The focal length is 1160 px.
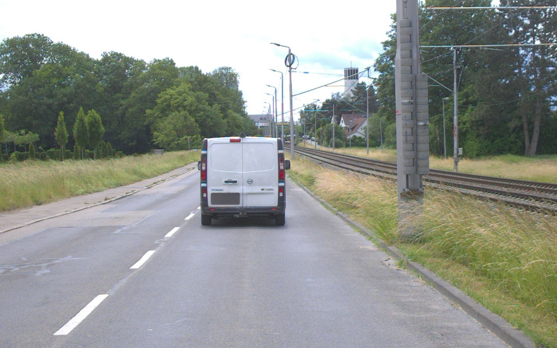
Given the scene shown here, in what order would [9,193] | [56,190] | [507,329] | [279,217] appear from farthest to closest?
[56,190]
[9,193]
[279,217]
[507,329]

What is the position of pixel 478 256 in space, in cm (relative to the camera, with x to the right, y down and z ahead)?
(234, 96, 1353)

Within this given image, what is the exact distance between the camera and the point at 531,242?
32.1 ft

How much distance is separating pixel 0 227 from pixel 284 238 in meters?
7.69

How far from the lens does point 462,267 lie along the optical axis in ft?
48.2

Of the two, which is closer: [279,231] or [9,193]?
[279,231]

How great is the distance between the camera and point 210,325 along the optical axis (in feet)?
35.8

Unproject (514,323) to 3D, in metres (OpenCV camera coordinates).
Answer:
(2.03, 1.28, 9.97)

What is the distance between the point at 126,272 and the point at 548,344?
833cm

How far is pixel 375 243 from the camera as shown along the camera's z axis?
20729 mm

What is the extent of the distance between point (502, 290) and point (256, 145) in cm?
1212

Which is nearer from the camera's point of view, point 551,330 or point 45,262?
point 551,330

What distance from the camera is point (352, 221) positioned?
2744cm

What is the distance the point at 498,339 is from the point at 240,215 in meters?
14.3

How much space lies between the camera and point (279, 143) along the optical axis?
24089 millimetres

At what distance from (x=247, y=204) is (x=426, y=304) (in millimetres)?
11771

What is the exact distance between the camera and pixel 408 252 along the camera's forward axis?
17617 mm

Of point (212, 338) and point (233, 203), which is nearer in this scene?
point (212, 338)

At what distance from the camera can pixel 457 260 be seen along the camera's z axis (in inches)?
612

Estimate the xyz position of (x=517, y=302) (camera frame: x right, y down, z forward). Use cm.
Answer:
(238, 127, 1153)

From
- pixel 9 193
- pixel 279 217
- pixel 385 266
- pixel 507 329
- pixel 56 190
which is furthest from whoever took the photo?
pixel 56 190

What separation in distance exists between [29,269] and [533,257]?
342 inches

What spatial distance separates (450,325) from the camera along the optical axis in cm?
1078
